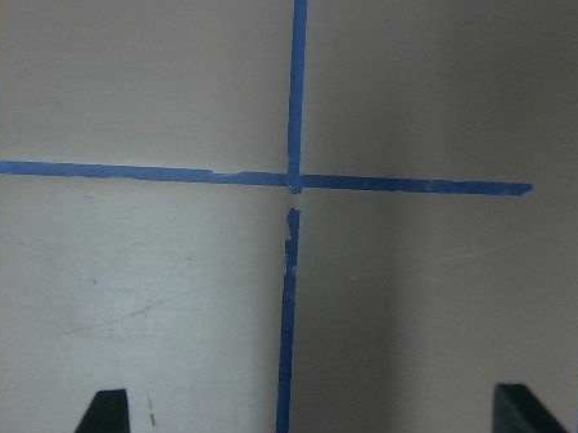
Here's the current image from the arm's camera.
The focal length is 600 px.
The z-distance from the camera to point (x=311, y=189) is 18.3 in.
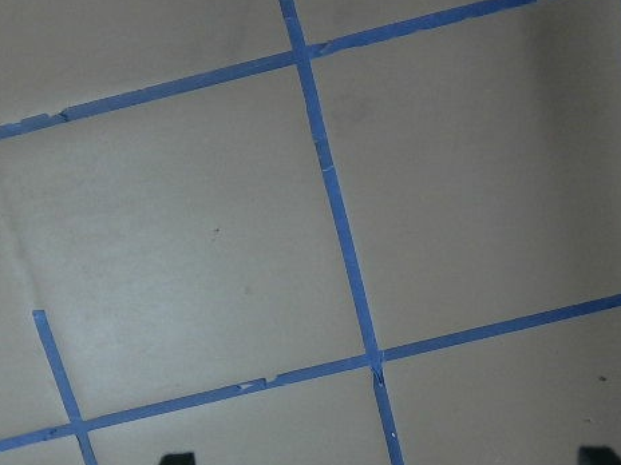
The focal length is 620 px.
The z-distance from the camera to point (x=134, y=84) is 18.1 in.
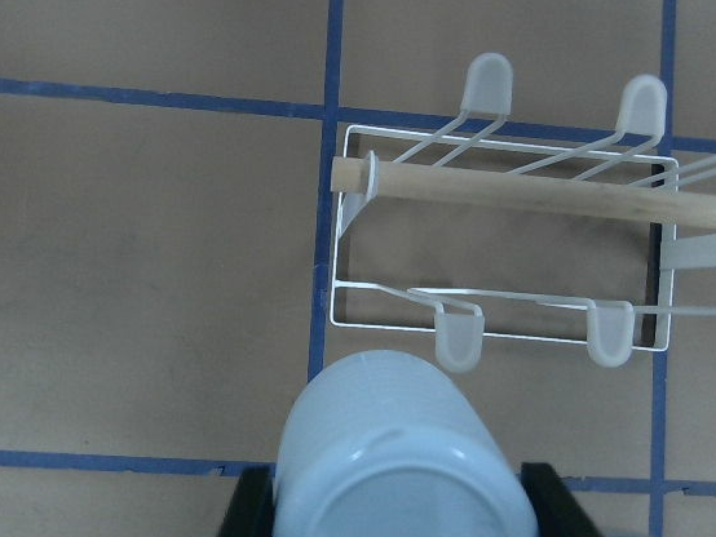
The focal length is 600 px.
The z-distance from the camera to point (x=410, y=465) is 5.3 in.
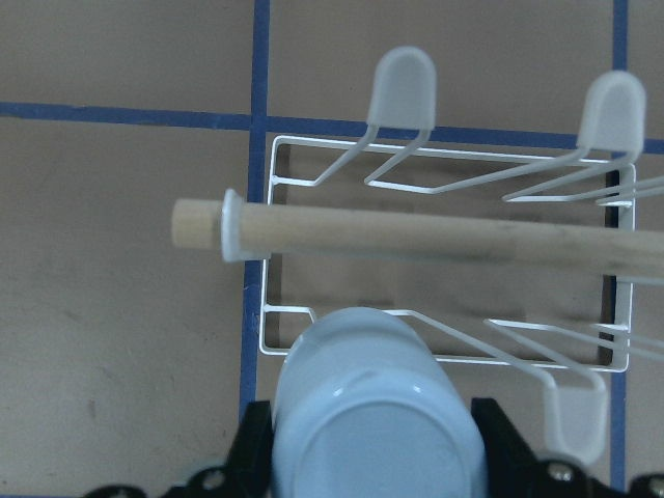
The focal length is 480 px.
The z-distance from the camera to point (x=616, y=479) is 12.1 in.
